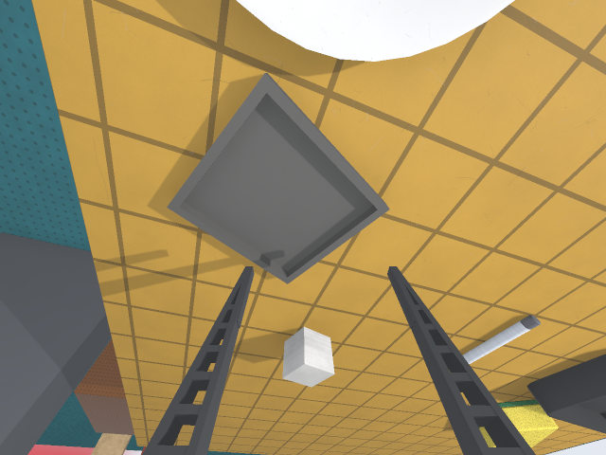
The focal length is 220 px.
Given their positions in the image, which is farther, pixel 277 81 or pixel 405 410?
pixel 405 410

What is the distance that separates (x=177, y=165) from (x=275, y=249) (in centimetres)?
8.6

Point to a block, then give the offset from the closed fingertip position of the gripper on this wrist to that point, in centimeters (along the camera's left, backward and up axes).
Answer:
[308, 357], offset (0.6, -8.0, -9.9)

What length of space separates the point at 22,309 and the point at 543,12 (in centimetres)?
128.8

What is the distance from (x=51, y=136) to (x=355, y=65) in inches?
41.84

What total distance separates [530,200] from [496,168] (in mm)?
42

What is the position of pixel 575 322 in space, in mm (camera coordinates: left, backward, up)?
(-293, -241, -103)

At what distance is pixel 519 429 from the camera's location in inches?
13.37

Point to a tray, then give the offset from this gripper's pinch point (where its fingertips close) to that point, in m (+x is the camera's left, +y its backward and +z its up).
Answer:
(276, 188), offset (0.028, -0.010, 0.051)

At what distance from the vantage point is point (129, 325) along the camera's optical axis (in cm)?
23.2

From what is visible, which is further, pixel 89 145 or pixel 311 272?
pixel 311 272

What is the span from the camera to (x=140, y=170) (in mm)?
139

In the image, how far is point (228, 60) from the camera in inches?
4.29

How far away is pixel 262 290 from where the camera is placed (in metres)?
0.204

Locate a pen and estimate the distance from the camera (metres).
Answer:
(502, 338), 0.243 metres

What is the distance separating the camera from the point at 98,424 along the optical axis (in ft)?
3.385

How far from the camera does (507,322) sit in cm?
23.9

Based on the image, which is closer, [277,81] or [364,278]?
[277,81]

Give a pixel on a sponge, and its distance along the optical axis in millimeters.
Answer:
[525, 421], 345 millimeters

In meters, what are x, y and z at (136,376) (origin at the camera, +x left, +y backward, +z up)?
(0.222, -0.298, -0.199)

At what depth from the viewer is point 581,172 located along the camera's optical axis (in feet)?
0.472
